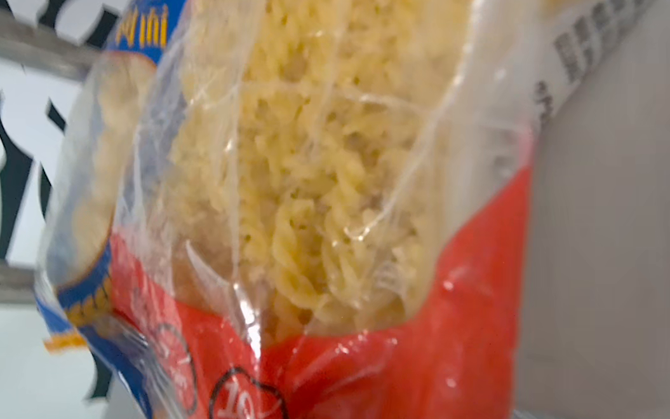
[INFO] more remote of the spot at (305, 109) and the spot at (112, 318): the spot at (112, 318)
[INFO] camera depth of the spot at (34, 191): 42.1 centimetres
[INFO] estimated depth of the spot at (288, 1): 10.0 centimetres
